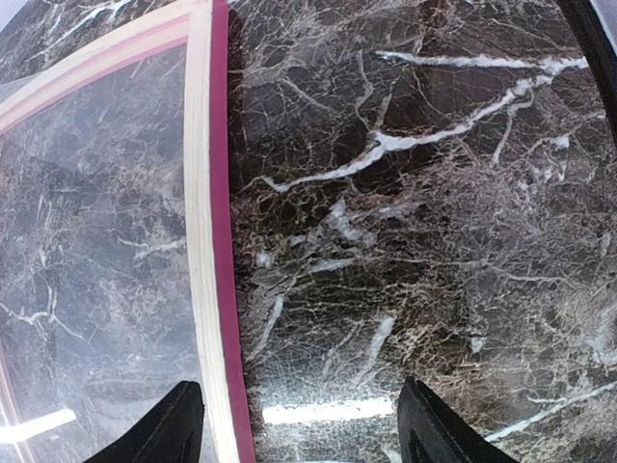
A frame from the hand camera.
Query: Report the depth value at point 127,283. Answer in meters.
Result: around 0.185 m
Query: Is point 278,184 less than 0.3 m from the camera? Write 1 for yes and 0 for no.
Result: 1
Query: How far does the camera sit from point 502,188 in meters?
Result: around 0.130 m
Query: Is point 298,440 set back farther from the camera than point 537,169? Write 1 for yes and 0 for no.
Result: 1
